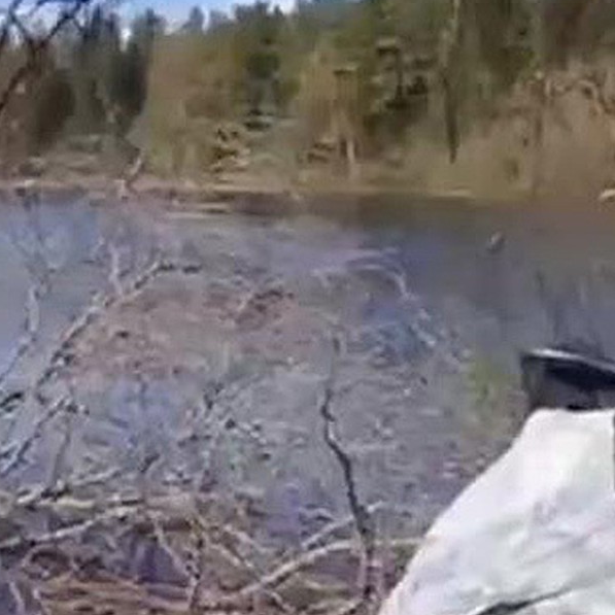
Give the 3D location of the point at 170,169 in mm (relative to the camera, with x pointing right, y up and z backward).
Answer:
(-695, 700, -13698)

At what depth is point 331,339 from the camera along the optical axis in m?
14.1

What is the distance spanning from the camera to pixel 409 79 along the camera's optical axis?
860 centimetres

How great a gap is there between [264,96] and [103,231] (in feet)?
11.7

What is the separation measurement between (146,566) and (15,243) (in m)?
2.06

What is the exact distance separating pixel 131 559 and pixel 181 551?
0.57m

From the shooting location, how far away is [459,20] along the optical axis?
643cm

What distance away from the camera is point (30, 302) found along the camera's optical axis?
1493 cm

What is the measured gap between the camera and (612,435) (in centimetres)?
783

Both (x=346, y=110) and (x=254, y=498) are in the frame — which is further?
(x=254, y=498)

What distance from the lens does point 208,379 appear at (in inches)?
562

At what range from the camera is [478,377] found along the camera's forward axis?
13.1 m

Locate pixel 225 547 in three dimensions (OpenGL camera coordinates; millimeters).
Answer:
(-414, -1206, -13485)

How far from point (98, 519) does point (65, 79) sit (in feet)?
27.1

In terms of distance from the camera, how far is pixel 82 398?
49.5ft

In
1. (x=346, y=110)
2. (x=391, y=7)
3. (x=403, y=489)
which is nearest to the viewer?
(x=391, y=7)

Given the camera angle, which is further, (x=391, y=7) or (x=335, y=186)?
(x=335, y=186)

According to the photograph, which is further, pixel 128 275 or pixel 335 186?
pixel 128 275

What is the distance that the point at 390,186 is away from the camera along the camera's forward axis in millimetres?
10680

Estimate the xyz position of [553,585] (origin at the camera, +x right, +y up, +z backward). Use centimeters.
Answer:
(67, -75, -724)

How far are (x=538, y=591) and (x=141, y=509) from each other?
23.2ft

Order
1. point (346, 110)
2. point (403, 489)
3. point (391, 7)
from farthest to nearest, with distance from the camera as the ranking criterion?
1. point (403, 489)
2. point (346, 110)
3. point (391, 7)

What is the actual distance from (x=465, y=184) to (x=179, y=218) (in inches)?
197
